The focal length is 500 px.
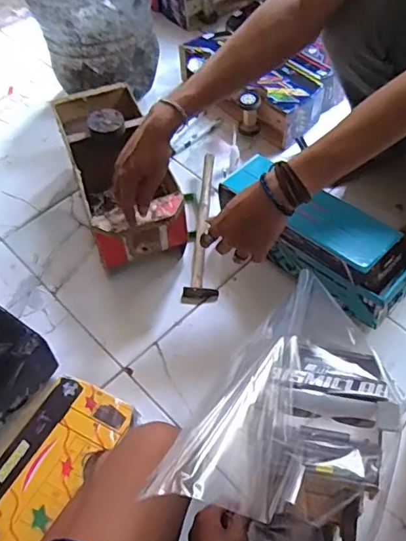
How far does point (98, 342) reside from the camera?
906 mm

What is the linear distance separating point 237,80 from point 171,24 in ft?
2.667

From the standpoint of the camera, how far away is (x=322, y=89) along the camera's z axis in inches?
43.07

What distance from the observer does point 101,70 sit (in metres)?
1.124

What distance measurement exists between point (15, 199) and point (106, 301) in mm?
340

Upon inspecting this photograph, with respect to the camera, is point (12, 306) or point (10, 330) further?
point (12, 306)

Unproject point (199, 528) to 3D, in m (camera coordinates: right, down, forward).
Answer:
(-0.003, 0.297, 0.585)

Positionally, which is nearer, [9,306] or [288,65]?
[9,306]

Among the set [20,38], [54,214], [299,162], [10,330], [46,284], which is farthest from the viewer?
[20,38]

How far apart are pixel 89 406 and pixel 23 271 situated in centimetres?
38.1

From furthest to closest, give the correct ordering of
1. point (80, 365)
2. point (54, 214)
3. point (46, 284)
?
1. point (54, 214)
2. point (46, 284)
3. point (80, 365)

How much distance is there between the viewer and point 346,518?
0.450 meters

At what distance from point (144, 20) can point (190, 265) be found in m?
0.561

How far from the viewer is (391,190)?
105.0cm

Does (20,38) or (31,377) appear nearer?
(31,377)

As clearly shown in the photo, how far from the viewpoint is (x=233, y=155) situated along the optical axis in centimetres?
107.4

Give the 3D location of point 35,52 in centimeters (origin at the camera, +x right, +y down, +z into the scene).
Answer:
(-43.3, -56.4, 132.5)

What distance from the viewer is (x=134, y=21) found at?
108.4 centimetres

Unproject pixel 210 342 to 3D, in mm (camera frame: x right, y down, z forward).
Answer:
(14, 130, 914)

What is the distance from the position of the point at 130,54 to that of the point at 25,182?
0.359 meters

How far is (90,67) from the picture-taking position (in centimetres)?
110.3

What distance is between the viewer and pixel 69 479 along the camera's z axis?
0.676 m

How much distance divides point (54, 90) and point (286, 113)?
1.971 ft
